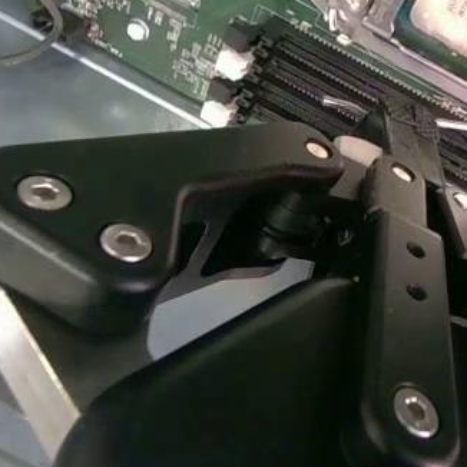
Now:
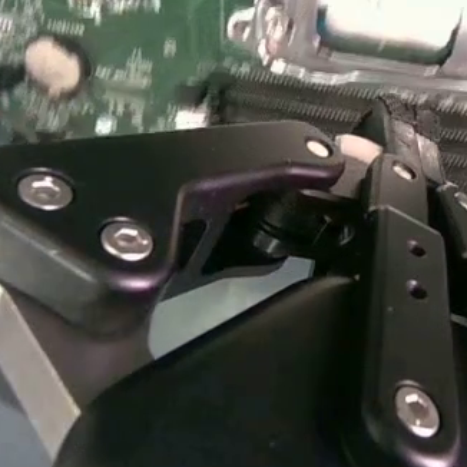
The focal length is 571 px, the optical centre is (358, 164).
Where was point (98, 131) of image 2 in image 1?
[129, 32]
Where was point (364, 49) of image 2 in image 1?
[436, 51]
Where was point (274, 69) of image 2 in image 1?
[336, 38]
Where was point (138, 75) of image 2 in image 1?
out of view
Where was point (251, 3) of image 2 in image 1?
out of view
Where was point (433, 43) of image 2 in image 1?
out of view
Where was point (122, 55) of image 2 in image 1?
out of view
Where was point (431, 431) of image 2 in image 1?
on the gripper
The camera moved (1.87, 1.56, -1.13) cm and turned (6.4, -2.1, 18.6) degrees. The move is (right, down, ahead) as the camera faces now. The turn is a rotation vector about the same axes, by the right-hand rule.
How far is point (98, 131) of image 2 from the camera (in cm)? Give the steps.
In image 1: (129, 32)
Lens distortion: small
With the camera's turn undone = (129, 32) rotated by (-6.4, 2.1, -18.6) degrees = (136, 172)
Parallax in y = 172 - 131 = 41 px
Pixels from centre = 172 - 164 = 8 px
Depth = (focal length × move down - pixels from centre × move ahead) / parallax = (571 × 1.56 - 8 × (-1.13)) / 41 = (890.76 - (-9.04)) / 41 = 899.8 / 41 = 21.9 cm
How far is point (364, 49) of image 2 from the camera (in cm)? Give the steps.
In image 1: (436, 51)
Lens distortion: small
With the camera's turn undone = (436, 51) rotated by (-6.4, 2.1, -18.6) degrees = (426, 93)
Parallax in x = 426 - 364 = 62 px
Pixels from centre = 426 - 358 = 68 px
Depth = (focal length × move right - pixels from centre × move ahead) / parallax = (571 × 1.87 - 68 × (-1.13)) / 62 = (1067.77 - (-76.84)) / 62 = 1144.61 / 62 = 18.5 cm
